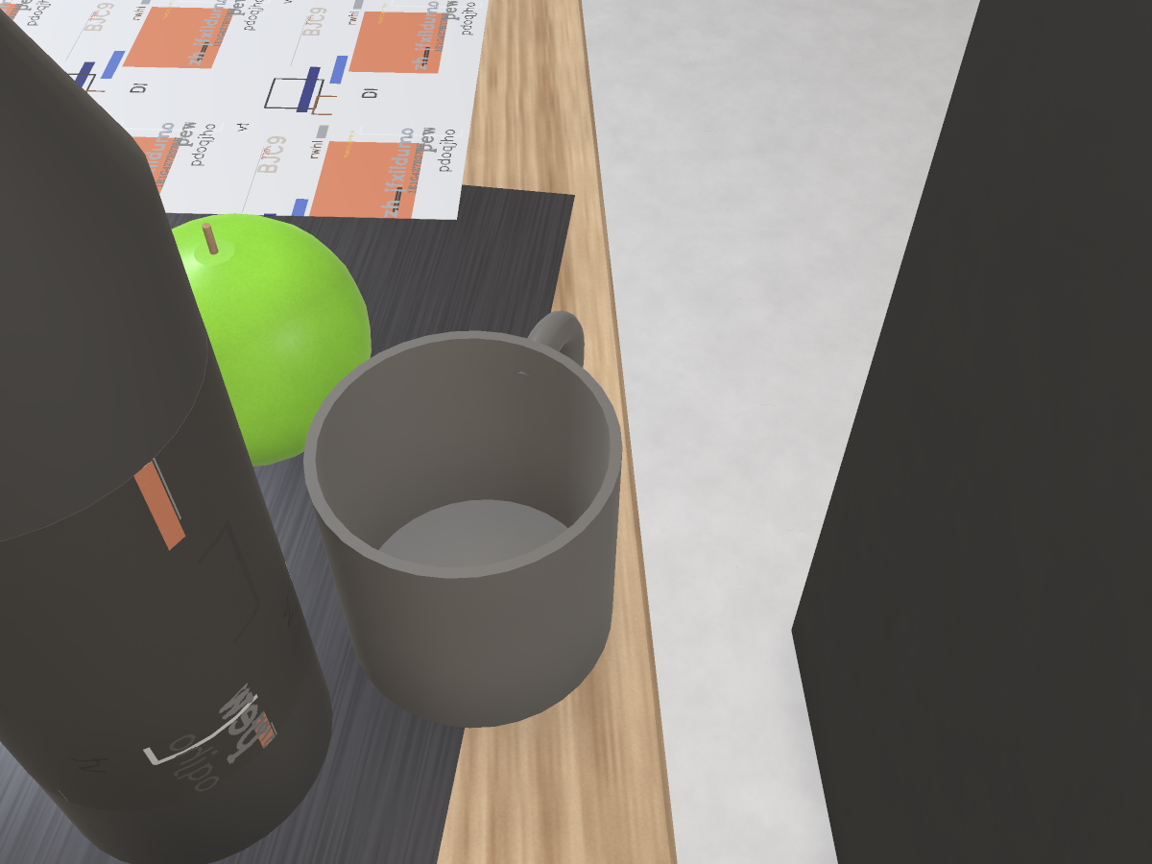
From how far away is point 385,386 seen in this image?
0.32 meters

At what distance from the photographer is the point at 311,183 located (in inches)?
19.07

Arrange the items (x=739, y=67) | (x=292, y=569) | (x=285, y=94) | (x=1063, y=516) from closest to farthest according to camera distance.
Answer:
(x=292, y=569), (x=285, y=94), (x=1063, y=516), (x=739, y=67)

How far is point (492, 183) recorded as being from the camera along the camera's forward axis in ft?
1.60

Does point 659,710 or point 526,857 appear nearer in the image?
point 526,857

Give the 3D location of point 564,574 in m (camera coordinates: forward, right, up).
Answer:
(0.283, -0.003, -0.035)

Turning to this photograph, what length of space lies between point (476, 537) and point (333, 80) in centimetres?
27.2

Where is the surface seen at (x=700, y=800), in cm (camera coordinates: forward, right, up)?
(116.9, 12.7, -37.6)

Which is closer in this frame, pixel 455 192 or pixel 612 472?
pixel 612 472

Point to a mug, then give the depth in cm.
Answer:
(467,495), 37.2 cm

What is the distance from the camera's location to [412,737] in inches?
12.83

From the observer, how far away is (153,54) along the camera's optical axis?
1.791ft

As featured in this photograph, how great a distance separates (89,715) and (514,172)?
1.039 ft

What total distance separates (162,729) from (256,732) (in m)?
0.03

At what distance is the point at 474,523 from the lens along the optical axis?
368 mm

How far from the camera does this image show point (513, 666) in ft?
1.00

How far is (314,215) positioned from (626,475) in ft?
0.60

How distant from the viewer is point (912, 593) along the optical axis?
0.88 m
